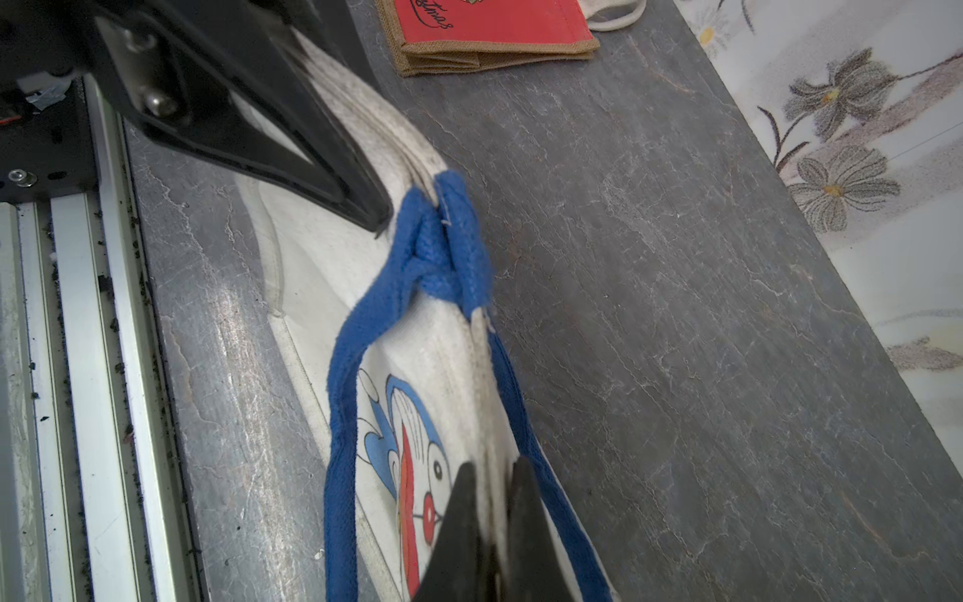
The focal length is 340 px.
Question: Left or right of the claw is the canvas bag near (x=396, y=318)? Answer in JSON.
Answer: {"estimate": "left"}

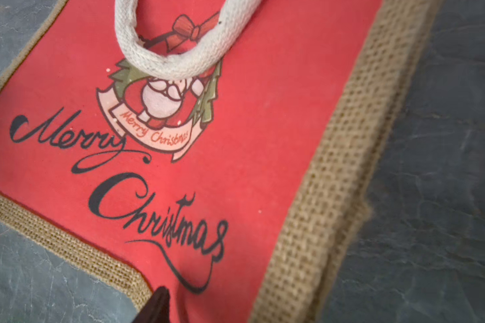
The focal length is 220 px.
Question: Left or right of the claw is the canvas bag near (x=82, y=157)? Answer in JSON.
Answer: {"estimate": "left"}

